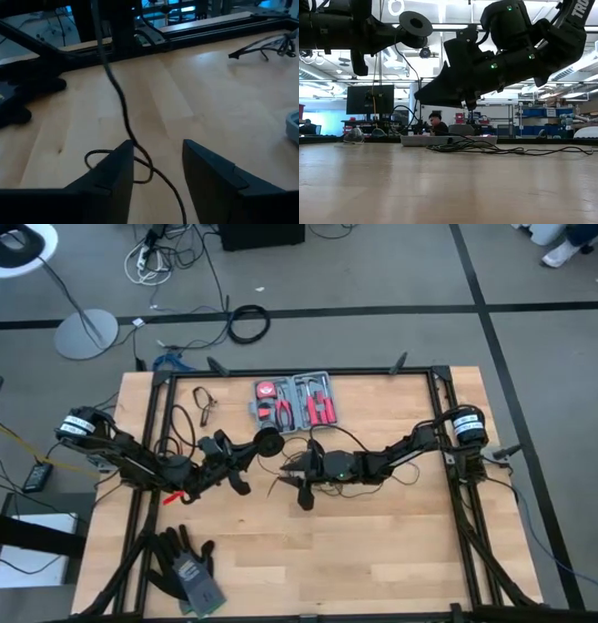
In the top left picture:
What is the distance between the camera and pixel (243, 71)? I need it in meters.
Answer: 0.346 meters.
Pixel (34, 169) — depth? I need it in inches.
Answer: 8.8 inches.
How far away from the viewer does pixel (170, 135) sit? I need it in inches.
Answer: 9.6 inches.
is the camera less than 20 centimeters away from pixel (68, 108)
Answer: No.
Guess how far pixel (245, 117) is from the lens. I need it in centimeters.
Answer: 25.5 centimeters.
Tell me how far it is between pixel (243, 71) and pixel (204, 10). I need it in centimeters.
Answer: 225.5 centimeters.
